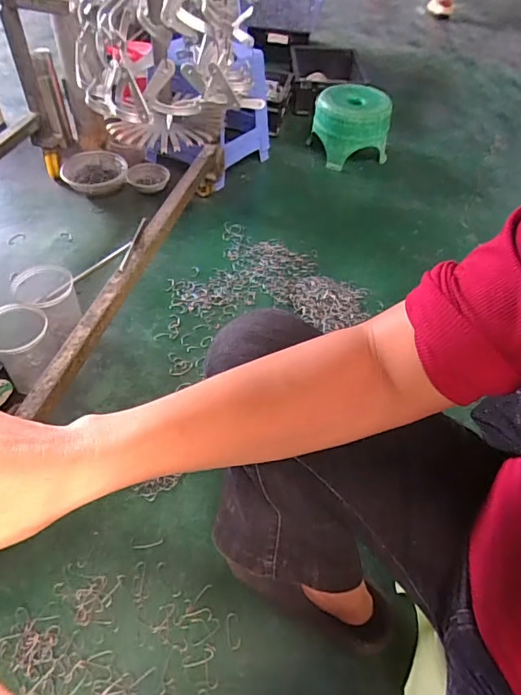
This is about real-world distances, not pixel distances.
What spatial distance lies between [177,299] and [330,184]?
652 millimetres

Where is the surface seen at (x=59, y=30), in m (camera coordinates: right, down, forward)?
(-0.463, -0.731, 1.082)

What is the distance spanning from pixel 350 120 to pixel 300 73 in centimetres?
48.3

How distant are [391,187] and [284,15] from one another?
1013mm

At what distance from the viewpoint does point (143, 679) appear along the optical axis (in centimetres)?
58.4

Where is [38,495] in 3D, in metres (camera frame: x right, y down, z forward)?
(-0.110, 0.074, 0.234)

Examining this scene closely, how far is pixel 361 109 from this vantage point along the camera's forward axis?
1.371m

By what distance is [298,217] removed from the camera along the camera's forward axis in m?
1.243

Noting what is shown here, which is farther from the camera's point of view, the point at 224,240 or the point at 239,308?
the point at 224,240

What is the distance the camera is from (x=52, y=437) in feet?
0.832

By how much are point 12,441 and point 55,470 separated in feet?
0.090

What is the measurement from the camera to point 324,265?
1113mm

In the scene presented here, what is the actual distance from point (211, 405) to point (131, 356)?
66.5 centimetres

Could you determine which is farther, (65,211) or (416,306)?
(65,211)

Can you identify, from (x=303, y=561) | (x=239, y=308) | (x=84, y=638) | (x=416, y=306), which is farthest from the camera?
(x=239, y=308)

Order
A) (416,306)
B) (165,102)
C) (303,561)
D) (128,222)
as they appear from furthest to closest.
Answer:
(128,222), (165,102), (303,561), (416,306)

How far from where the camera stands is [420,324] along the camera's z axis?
0.946ft

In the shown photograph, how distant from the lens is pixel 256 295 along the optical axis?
1044 mm

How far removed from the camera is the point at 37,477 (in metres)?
0.234

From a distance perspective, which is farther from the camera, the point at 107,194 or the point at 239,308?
the point at 107,194

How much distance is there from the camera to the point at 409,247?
46.32 inches

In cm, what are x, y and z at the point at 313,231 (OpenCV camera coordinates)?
(13.7, -29.8, 120.5)

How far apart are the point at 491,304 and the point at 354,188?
1196 millimetres
